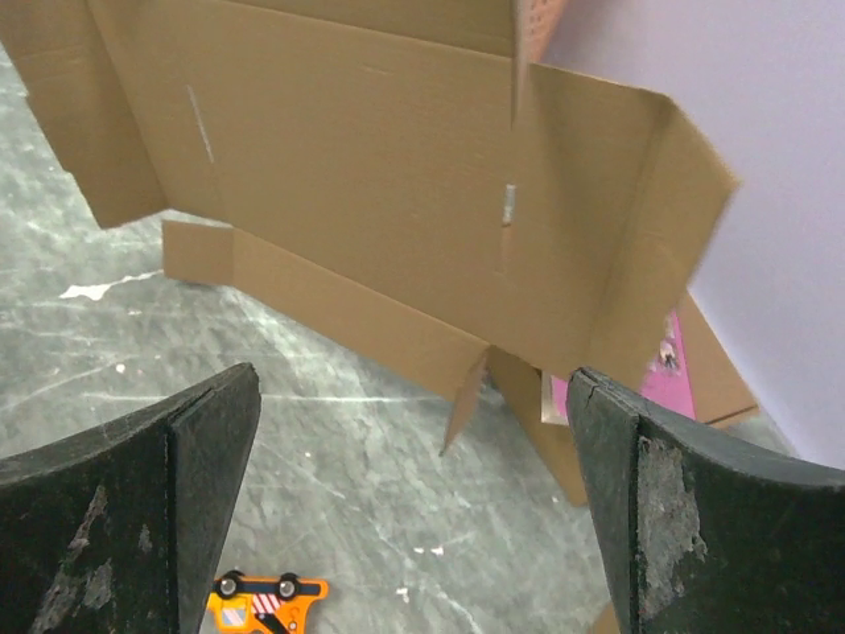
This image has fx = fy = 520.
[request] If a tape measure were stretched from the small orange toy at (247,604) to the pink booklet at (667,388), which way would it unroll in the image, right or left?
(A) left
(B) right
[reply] (B)
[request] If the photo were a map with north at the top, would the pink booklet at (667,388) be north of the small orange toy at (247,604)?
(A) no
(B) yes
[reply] (B)
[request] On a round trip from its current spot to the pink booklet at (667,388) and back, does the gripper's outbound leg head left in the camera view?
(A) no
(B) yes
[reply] (A)
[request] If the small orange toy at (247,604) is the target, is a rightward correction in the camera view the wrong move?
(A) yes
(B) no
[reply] (A)
